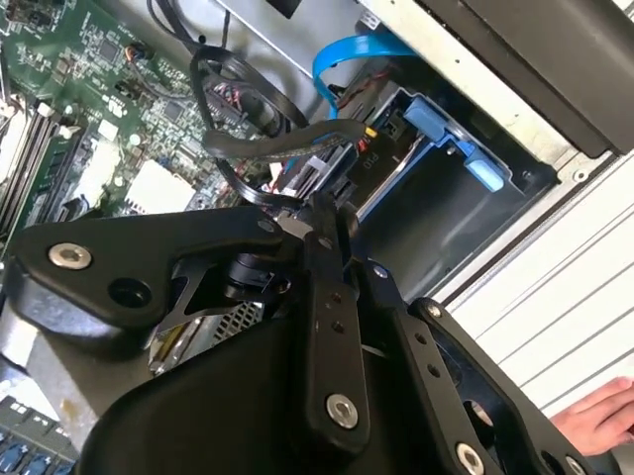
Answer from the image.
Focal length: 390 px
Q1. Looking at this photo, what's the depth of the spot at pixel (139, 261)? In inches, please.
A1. 3.1

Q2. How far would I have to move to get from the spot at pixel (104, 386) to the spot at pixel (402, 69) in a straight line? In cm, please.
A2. 14.1

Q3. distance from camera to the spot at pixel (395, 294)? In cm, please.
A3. 11.6

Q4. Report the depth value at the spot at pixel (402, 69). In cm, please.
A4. 15.0

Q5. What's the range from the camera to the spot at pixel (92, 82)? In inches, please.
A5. 11.5

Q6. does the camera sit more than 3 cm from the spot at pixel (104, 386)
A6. Yes.

